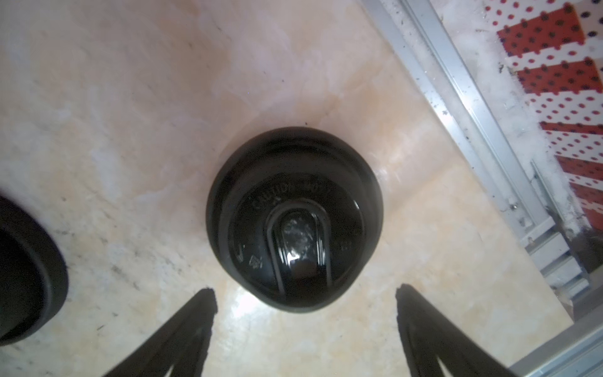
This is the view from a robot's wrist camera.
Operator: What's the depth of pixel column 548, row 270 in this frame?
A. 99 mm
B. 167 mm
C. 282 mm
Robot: B.
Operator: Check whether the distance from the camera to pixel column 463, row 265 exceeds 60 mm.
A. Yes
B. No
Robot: A.
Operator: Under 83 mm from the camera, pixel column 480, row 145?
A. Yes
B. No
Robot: B.
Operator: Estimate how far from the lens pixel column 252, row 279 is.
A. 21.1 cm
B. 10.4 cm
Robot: B.
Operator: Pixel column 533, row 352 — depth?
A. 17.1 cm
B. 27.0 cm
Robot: A.
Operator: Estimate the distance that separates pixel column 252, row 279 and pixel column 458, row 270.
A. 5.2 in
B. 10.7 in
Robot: A.
